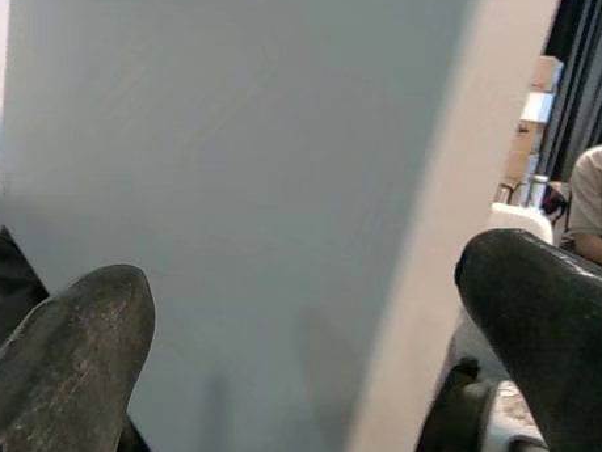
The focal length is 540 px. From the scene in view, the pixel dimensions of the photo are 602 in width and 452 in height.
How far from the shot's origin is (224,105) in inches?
8.33

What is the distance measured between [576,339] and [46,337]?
0.07 metres

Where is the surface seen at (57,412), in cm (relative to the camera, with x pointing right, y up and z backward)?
(-2.9, -2.2, -6.1)

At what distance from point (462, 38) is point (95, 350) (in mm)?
111

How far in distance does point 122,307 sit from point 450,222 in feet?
0.34

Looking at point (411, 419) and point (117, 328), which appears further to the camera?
point (411, 419)

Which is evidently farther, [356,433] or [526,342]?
[356,433]

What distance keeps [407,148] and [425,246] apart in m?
0.03

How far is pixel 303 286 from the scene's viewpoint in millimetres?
186

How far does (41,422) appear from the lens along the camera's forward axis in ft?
0.19

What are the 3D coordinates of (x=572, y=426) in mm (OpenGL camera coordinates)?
(38, -28, -77)

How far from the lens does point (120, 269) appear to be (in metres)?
0.10

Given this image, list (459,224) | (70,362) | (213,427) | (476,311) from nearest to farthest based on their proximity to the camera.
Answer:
(70,362) → (476,311) → (459,224) → (213,427)

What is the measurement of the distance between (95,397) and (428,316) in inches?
4.65

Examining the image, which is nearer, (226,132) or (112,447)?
(112,447)

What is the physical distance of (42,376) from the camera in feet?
0.20

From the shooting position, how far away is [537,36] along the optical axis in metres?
0.15

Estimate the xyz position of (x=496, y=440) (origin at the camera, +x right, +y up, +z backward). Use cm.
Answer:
(8.6, -9.5, -24.4)

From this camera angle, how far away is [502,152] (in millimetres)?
156

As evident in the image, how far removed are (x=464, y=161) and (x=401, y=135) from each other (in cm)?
1.9

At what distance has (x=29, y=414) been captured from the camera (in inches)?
2.29

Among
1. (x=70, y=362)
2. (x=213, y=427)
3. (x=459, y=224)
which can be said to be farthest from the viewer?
(x=213, y=427)

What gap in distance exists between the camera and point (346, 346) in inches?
6.61
